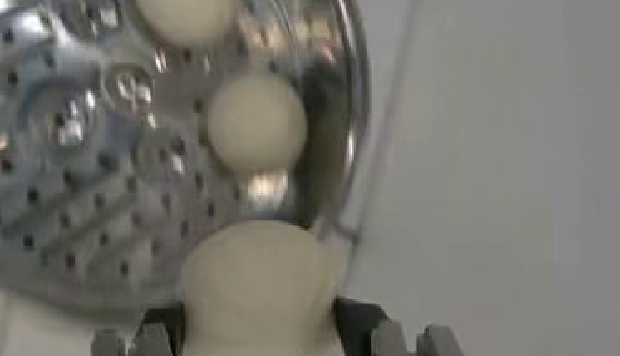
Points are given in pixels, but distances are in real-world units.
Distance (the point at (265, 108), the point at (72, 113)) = 4.9 inches
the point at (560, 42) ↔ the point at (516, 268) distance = 9.1 inches
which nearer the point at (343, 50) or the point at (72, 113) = the point at (72, 113)
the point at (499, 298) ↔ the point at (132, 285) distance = 13.2 inches
